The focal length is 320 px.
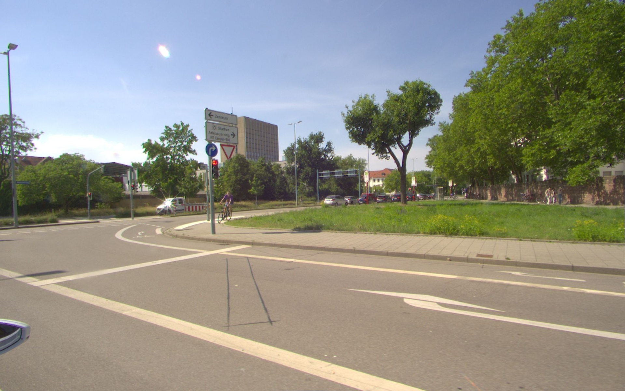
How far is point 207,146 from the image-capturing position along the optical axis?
45.2 feet

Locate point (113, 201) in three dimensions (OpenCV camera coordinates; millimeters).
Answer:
(-35571, -34, 56957)

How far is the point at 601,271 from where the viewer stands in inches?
253

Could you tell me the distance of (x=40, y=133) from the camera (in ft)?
191

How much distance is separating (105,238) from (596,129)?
1168 inches

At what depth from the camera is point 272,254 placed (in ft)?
31.0

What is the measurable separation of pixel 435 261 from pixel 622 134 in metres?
25.6

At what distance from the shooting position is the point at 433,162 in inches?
2400

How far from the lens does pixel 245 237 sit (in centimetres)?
1255

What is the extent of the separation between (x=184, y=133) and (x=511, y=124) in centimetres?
4997

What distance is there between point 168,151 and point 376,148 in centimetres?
4265

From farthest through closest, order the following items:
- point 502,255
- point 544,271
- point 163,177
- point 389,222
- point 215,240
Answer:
point 163,177
point 389,222
point 215,240
point 502,255
point 544,271

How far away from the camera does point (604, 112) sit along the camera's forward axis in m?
21.2

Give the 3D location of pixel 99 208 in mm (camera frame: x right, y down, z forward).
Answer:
(-33803, 1079, 50538)

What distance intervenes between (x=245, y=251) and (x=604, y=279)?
8626mm

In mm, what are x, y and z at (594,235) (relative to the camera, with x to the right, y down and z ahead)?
(7742, 888, 8790)

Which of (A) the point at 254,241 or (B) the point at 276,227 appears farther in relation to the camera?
(B) the point at 276,227

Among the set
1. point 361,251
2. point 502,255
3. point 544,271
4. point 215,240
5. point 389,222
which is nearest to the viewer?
point 544,271

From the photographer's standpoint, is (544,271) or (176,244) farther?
(176,244)

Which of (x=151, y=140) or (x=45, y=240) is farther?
(x=151, y=140)

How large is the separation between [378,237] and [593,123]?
20.4 m

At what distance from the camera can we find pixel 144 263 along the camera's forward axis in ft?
27.2

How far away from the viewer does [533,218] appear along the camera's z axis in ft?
48.7
